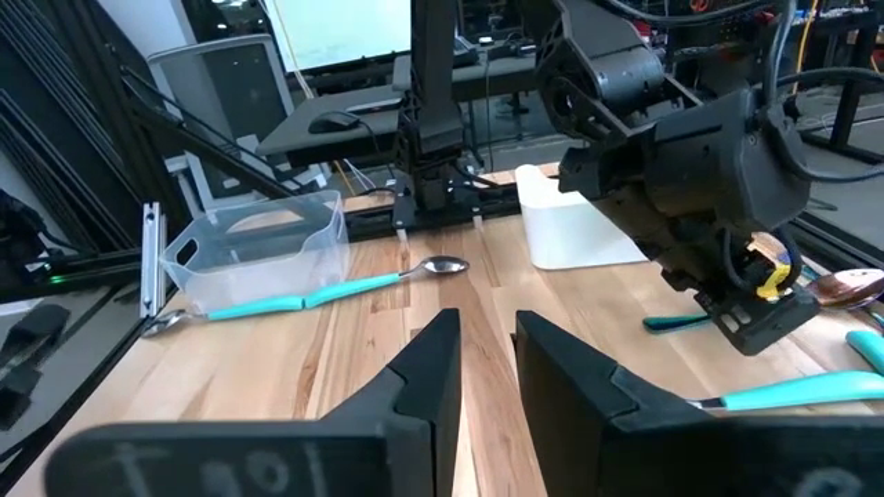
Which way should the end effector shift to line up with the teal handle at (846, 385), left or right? right
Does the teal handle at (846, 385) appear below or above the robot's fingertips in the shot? below
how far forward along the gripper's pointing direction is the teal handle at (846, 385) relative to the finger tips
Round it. around 15 cm
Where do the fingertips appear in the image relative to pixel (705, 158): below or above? below
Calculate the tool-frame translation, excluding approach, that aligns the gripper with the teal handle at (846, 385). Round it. right 26 cm, then down 14 cm
